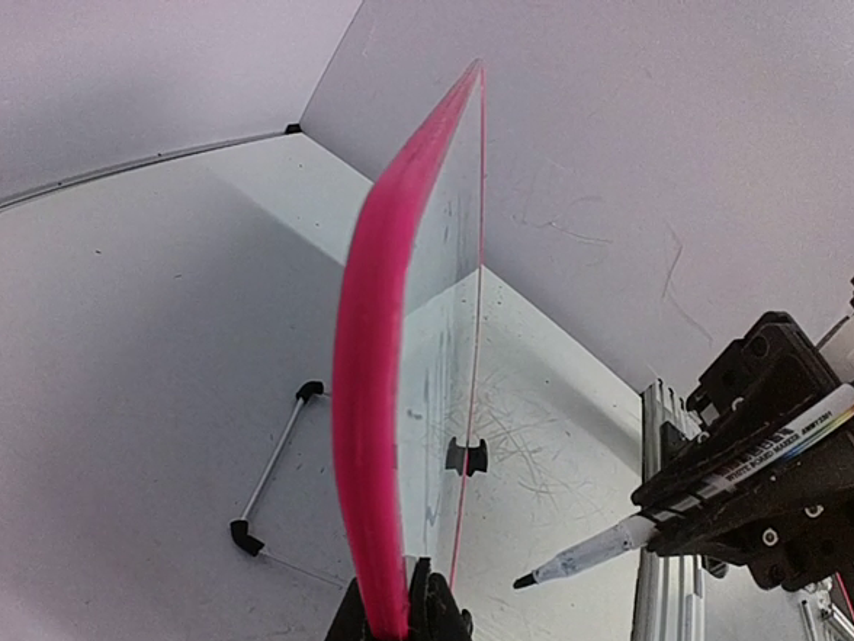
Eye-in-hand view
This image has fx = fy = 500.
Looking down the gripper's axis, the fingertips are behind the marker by 29 millimetres.
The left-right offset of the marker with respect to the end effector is 127 millimetres to the right.
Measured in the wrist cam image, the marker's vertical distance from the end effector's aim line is 14 millimetres up.
